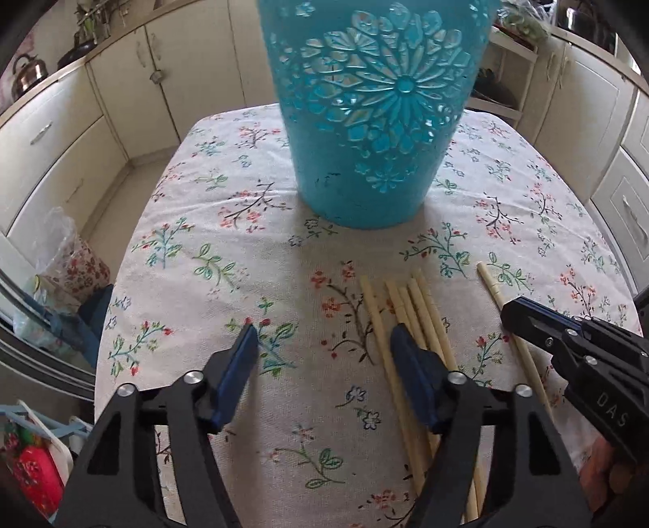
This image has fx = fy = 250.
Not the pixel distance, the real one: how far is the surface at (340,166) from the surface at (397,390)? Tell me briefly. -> 11.8 centimetres
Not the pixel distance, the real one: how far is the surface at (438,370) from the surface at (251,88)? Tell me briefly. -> 110.2 centimetres
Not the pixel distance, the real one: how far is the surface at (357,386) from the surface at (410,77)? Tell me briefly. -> 14.0 centimetres
